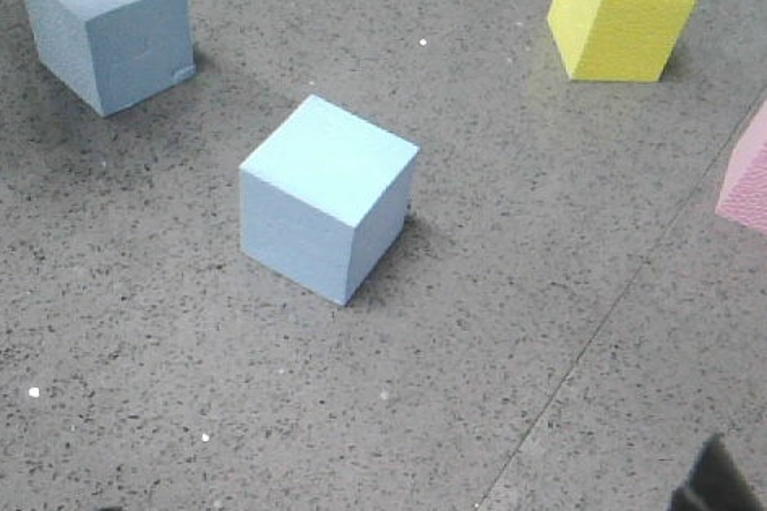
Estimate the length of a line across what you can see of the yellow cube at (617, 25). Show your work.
True size ~ 8.4 cm
Endpoints: (550, 25), (683, 25)
Size in the image = 683 - 550 = 133 px
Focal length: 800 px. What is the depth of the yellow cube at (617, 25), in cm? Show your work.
Distance = focal length * true size / size in the image = 800 * 8.4 / 133 = 50.5 cm
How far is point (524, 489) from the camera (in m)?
0.343
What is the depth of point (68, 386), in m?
0.340
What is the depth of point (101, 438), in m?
0.329
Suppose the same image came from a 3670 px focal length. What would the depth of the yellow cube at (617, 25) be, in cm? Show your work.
Distance = focal length * true size / size in the image = 3670 * 8.4 / 133 = 231.8 cm
